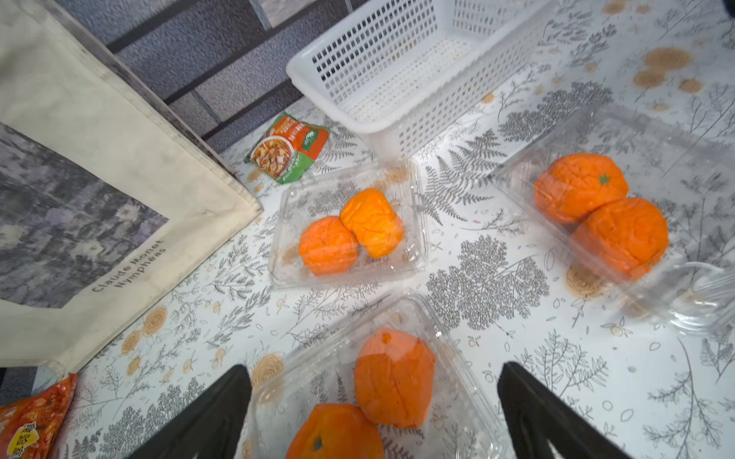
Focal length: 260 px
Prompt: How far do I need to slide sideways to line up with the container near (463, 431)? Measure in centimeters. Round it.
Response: 7 cm right

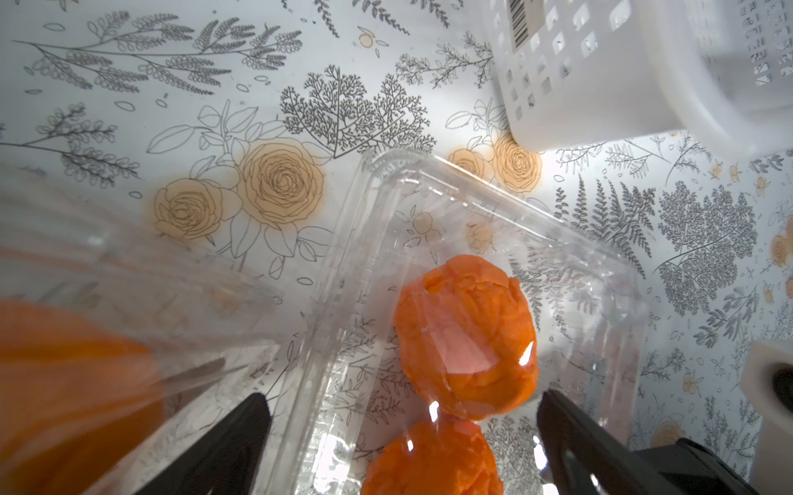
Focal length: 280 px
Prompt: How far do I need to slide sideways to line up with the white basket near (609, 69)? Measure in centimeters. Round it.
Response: 7 cm right

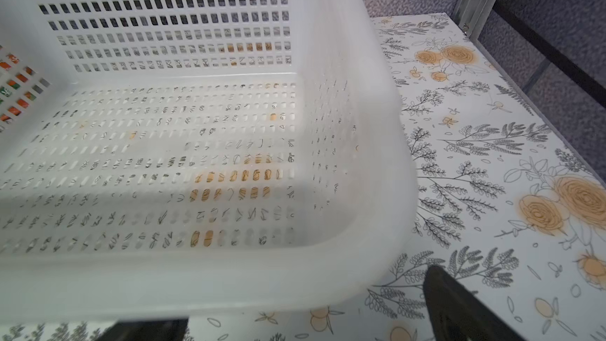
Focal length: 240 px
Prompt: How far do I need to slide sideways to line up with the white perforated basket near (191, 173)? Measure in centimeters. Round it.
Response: 10 cm left

